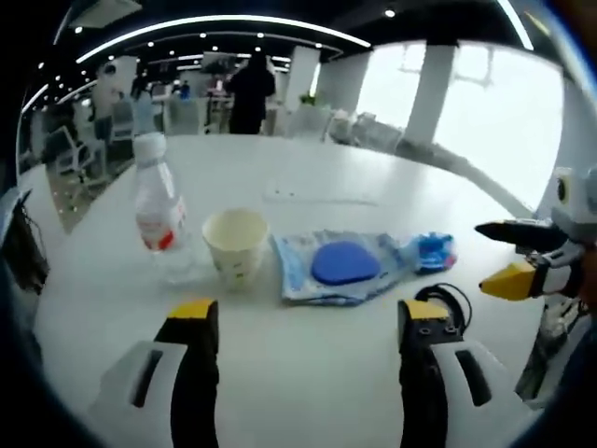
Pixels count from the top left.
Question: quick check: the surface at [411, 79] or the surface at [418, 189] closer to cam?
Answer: the surface at [418, 189]

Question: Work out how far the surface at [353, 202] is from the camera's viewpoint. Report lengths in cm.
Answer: 47.1 cm

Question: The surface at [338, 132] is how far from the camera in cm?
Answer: 296.7 cm

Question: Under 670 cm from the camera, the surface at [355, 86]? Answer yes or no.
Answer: yes

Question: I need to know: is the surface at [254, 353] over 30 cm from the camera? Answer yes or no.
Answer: no

